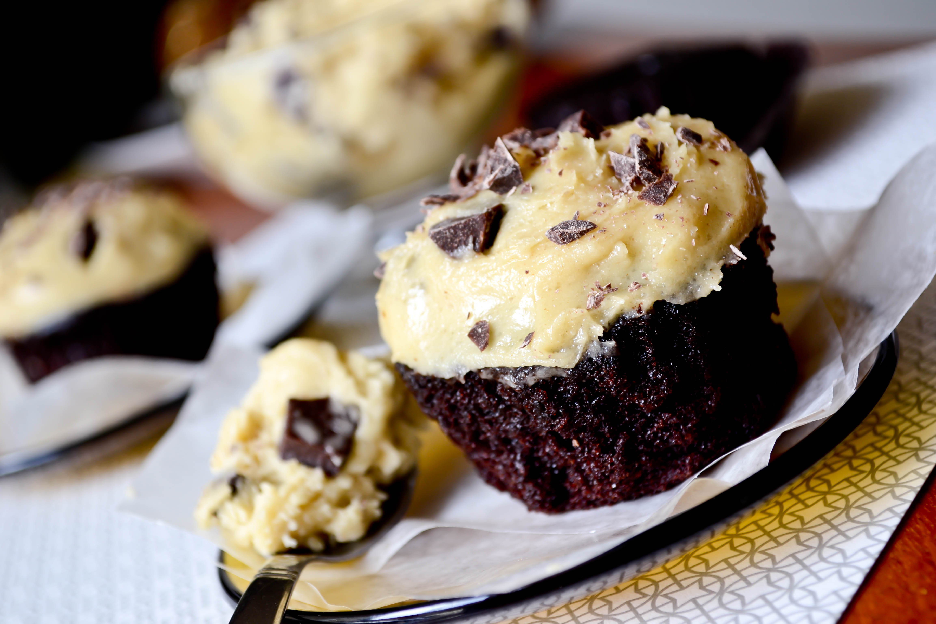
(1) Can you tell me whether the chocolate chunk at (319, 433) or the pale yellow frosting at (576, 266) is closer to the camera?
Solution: pale yellow frosting
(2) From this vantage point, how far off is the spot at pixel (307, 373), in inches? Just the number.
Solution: 8
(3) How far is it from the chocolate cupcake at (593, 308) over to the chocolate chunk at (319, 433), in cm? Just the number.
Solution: 6
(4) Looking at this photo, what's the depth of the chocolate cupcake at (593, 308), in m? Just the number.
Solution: 0.18
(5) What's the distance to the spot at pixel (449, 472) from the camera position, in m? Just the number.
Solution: 0.23
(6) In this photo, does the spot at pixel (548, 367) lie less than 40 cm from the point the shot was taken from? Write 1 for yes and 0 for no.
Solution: 1
